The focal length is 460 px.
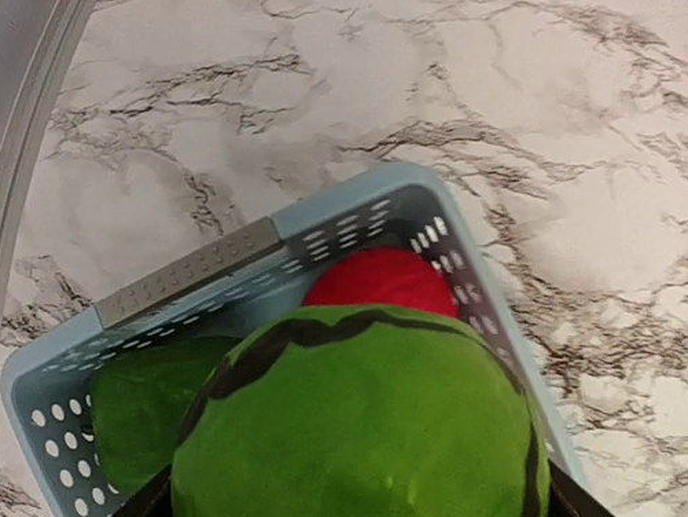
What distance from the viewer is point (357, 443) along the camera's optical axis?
0.062 m

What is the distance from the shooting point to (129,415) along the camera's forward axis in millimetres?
177

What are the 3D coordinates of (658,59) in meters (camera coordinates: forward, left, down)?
(0.275, -0.240, -0.151)

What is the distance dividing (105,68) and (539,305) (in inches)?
12.43

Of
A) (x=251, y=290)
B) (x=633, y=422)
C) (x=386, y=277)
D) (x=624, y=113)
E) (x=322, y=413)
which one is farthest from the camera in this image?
(x=624, y=113)

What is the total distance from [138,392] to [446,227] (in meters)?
0.146

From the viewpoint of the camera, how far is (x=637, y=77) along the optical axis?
0.894ft

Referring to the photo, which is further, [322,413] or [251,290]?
[251,290]

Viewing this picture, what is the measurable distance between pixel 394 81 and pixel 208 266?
170 millimetres

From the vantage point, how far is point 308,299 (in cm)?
19.4

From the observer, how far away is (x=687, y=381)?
9.70 inches

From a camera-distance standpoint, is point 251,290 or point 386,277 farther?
point 251,290

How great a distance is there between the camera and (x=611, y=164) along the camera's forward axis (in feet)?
0.864

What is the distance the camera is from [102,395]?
179 mm

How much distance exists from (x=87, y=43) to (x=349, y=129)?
200 mm

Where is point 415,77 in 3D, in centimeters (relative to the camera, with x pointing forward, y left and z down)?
(26.7, -4.4, -11.1)

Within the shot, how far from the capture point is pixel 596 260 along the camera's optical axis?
0.838 feet

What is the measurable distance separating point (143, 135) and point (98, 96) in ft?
0.162

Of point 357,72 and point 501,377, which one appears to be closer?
point 501,377

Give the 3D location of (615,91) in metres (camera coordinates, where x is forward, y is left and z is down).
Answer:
(0.270, -0.189, -0.116)

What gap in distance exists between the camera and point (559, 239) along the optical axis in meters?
0.257

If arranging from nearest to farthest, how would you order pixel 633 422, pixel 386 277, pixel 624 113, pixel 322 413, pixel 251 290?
pixel 322 413 < pixel 386 277 < pixel 251 290 < pixel 633 422 < pixel 624 113

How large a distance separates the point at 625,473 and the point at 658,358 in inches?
3.07
